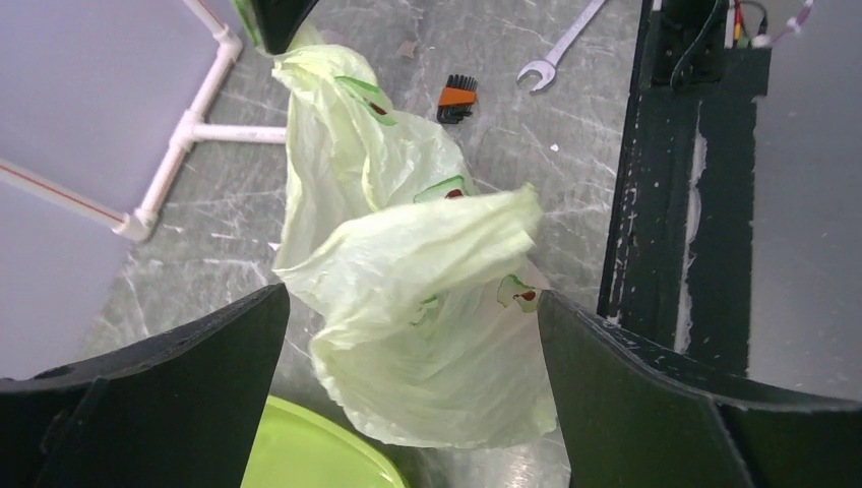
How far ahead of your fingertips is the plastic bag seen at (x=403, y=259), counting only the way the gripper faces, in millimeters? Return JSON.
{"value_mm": 27}
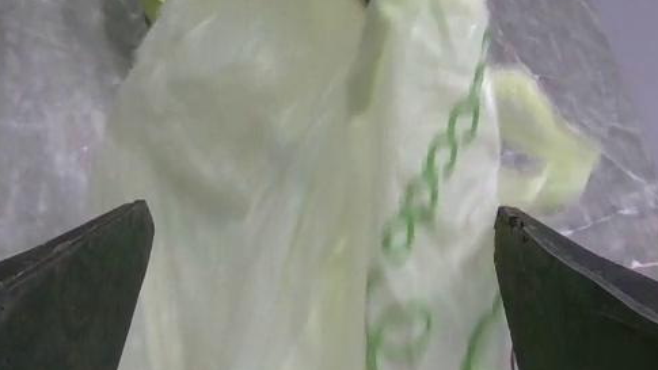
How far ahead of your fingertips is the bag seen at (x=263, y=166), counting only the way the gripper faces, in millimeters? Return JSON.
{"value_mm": 31}
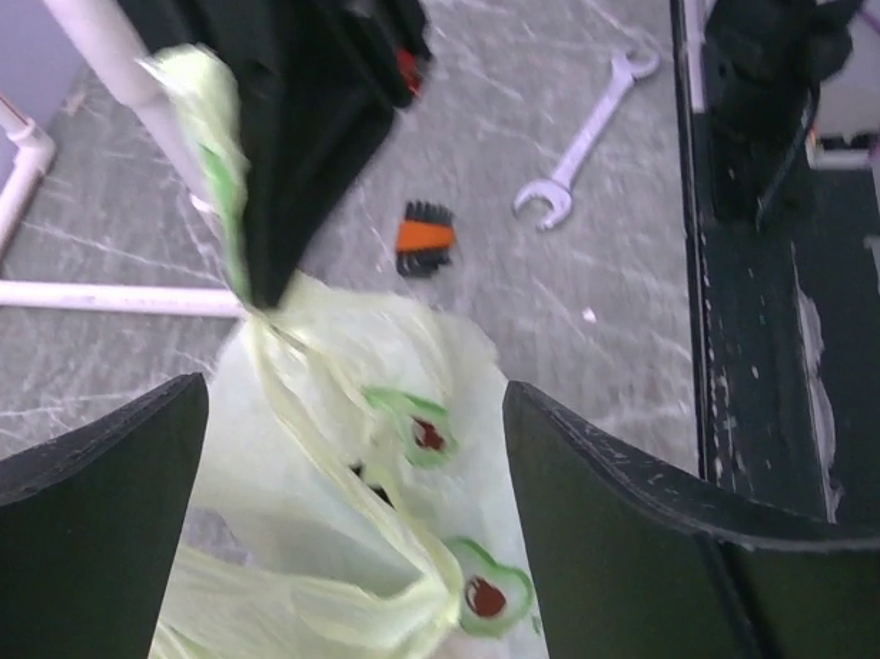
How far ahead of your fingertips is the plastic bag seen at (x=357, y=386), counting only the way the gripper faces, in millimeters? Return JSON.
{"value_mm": 47}
